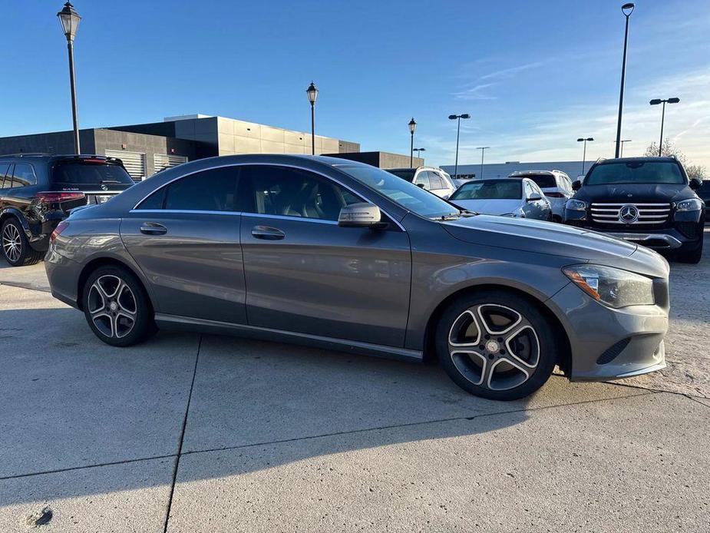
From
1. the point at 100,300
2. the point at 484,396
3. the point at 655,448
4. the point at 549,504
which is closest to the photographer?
the point at 549,504

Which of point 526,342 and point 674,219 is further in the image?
point 674,219

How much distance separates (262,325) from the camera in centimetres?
383

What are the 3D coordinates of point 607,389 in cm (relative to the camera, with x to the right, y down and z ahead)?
(181, 89, 351)

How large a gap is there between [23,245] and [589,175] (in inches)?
411

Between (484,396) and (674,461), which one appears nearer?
(674,461)

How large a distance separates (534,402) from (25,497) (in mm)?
2947

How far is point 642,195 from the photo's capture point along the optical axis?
7945mm

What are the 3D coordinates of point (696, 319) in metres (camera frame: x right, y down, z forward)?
(3.61, 0.56, 5.16)

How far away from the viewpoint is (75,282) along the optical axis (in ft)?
14.8

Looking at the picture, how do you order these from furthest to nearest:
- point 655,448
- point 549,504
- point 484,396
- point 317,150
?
point 317,150 → point 484,396 → point 655,448 → point 549,504

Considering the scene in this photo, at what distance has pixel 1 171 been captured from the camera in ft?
28.4

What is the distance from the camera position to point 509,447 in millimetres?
2754

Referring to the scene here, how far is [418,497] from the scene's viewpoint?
7.64ft

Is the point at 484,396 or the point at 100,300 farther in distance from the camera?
the point at 100,300

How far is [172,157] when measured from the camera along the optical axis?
102ft

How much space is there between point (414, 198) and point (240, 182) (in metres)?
1.42

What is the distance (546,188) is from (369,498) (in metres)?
15.1

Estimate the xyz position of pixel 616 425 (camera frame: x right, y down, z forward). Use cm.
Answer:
(161, 97, 300)

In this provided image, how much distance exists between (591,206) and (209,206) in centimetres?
684

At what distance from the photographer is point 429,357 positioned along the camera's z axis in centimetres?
349

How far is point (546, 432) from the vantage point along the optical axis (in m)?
2.91

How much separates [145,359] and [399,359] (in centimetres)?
220
